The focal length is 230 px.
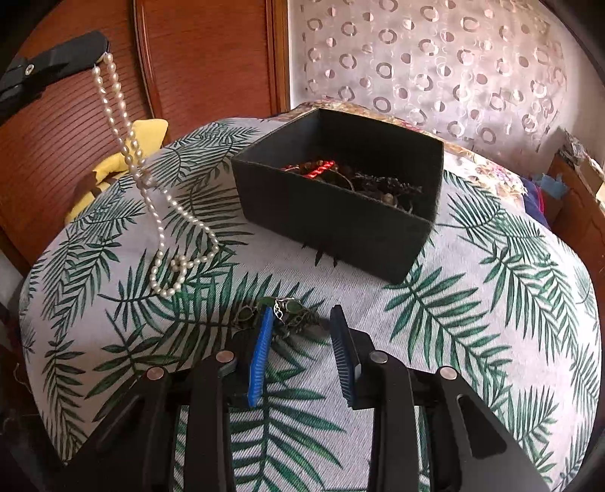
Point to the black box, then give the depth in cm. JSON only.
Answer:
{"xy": [340, 212], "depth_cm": 12.2}

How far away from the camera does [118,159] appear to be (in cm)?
40.0

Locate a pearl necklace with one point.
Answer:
(159,212)

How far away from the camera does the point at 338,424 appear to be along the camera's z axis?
92 mm

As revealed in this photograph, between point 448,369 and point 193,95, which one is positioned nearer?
point 448,369

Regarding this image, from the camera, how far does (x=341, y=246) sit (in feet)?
0.466

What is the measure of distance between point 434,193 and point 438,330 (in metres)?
0.083

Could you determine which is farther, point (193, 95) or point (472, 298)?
point (193, 95)

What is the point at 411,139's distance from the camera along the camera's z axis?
0.558ft

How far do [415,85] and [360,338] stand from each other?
201.7 centimetres

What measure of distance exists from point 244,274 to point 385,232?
0.298 feet

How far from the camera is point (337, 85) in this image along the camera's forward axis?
163.5 cm

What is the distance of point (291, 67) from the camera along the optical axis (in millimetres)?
1670

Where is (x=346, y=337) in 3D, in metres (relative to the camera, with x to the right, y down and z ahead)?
(0.018, 0.034, 0.091)

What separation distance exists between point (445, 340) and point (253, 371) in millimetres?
111

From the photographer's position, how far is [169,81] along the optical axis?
22.39 inches

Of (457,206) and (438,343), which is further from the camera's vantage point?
(457,206)

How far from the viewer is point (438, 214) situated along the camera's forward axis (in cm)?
18.3

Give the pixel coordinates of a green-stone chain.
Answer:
(287, 309)

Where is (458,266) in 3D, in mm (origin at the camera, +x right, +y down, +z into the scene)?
(118, 8, 147)
